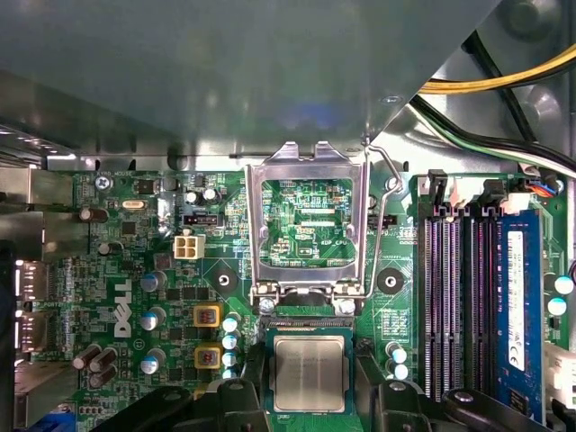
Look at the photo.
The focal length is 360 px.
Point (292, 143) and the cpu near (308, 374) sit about 96mm from each other.
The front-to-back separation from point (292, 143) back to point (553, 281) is 21mm.
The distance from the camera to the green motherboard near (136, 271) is 162mm.
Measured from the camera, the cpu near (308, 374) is 150mm away.
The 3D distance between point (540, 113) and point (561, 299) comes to 88mm.
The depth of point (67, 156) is 167mm.
